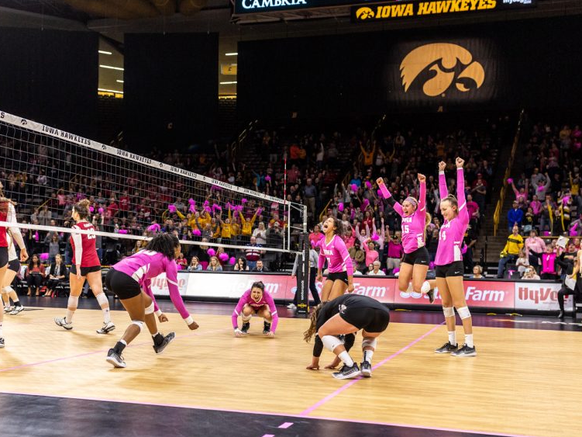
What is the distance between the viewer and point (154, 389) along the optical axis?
223 inches

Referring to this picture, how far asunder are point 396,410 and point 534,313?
12343mm

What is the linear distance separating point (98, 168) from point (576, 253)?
17.1m

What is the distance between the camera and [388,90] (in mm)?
24692

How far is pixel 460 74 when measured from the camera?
942 inches

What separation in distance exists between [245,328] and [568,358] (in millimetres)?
4591

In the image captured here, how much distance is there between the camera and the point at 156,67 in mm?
27607

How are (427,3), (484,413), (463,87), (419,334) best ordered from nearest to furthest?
(484,413) < (419,334) < (427,3) < (463,87)

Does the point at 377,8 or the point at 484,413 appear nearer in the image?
the point at 484,413

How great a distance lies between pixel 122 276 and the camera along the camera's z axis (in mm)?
6623

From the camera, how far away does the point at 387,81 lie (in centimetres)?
2471

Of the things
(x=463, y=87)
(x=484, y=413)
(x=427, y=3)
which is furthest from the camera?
(x=463, y=87)

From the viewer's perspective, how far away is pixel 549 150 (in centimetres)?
2420

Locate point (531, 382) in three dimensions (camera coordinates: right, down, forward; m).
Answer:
(2.35, 1.60, 6.55)

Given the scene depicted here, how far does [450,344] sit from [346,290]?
1.74 meters

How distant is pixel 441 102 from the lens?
79.0 ft

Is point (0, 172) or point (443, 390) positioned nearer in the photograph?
point (443, 390)

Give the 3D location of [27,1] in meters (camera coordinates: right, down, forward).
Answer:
(-10.61, -8.73, 26.58)

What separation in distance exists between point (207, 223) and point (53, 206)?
6770 mm

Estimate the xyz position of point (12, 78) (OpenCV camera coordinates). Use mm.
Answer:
(-11199, -5646, 26562)

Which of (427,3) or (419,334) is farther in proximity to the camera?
(427,3)

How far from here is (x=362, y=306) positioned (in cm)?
639

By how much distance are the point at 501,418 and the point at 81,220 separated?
710 centimetres
